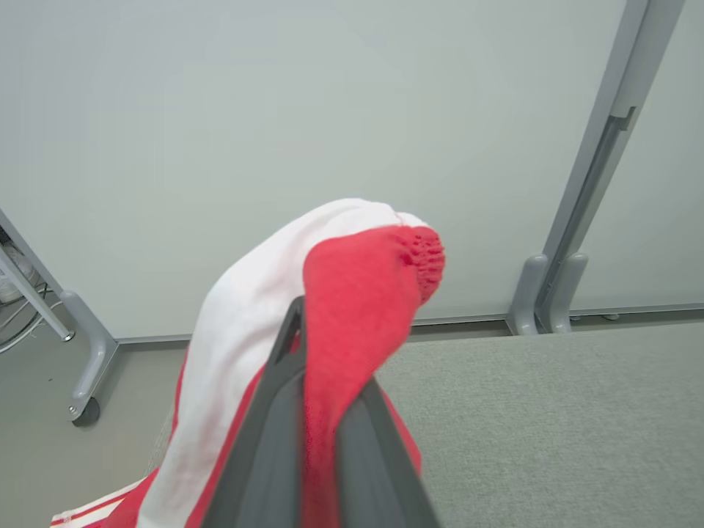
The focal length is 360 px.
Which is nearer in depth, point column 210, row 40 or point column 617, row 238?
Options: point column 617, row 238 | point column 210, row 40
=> point column 210, row 40
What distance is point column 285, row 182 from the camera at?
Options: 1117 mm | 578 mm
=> 578 mm
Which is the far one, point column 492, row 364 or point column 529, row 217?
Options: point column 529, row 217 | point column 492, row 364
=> point column 529, row 217
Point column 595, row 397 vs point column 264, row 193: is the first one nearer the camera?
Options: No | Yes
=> Yes
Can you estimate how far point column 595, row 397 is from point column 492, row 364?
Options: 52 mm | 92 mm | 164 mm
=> 92 mm
